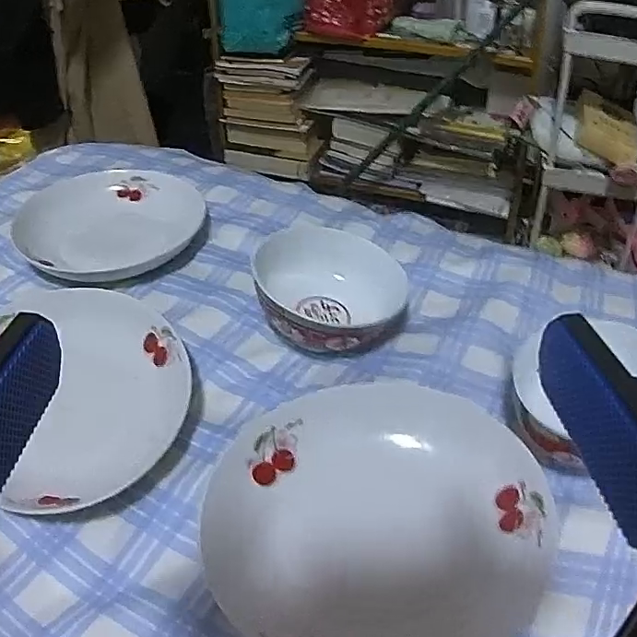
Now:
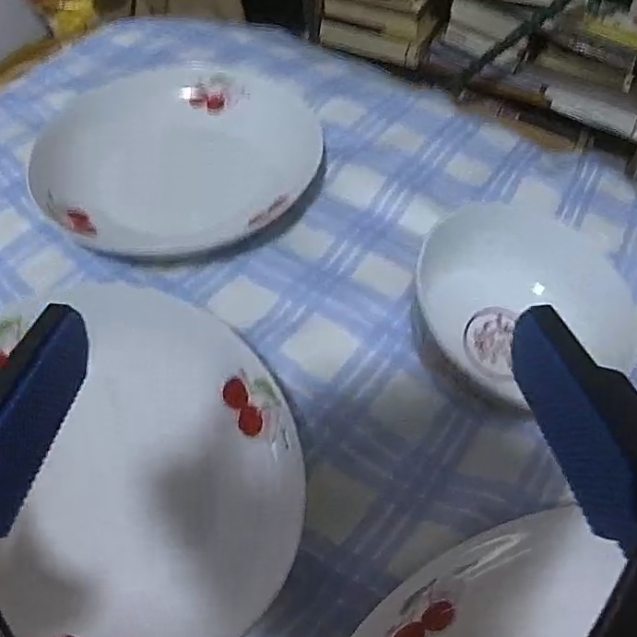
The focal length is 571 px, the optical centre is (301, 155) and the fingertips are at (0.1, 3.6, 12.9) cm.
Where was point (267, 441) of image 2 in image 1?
[170, 364]
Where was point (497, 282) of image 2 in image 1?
[319, 281]
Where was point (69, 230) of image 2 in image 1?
[41, 271]
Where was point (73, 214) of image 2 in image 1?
[43, 262]
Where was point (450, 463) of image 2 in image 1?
[291, 381]
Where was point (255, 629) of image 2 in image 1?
[167, 475]
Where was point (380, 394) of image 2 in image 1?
[243, 344]
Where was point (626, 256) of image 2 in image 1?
[421, 263]
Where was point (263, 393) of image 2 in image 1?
[167, 337]
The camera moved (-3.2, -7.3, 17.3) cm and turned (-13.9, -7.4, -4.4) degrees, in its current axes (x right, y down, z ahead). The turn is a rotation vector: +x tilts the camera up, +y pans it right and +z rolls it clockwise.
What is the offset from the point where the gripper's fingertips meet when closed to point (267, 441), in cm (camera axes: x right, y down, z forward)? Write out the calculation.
In image 1: (170, 364)
Lens distortion: large, but it mostly cancels out here
Without the rotation = (170, 364) rotated by (13.9, 7.4, 4.4) degrees = (242, 207)
Shift in y = 207 − 441 = -234 px
Pixels from centre = 207 − 155 = 52 px
Depth = (focal length × move down − pixels from centre × move ahead) ÷ shift = (571 × (-7.3) − 52 × 17.3) ÷ (-234) = (-4168.3 − 899.6) ÷ (-234) = -5067.9 ÷ (-234) = 21.7 cm
Right of the camera ≈ -1.4 cm
Down from the camera ≈ 12.0 cm
Offset = (right, down, depth) − fingertips = (-1.4, 12.0, 21.7) − (0.1, 3.6, 12.9) = (-1.5, 8.4, 8.8) cm
Would the fingertips close on that exact spot? no
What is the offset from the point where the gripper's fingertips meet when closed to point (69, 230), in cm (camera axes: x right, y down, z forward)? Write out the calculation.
In image 1: (41, 271)
Lens distortion: large, but it mostly cancels out here
Without the rotation = (41, 271) rotated by (13.9, 7.4, 4.4) degrees = (126, 112)
Shift in y = 112 − 230 = -118 px
Pixels from centre = 112 − 155 = -43 px
Depth = (focal length × move down − pixels from centre × move ahead) ÷ shift = (571 × (-7.3) − (-43) × 17.3) ÷ (-118) = (-4168.3 − (-743.9)) ÷ (-118) = -3424.4 ÷ (-118) = 29.0 cm
Right of the camera ≈ -12.6 cm
Down from the camera ≈ 4.1 cm
Offset = (right, down, depth) − fingertips = (-12.6, 4.1, 29.0) − (0.1, 3.6, 12.9) = (-12.7, 0.5, 16.1) cm
Would the fingertips close on that exact spot? no
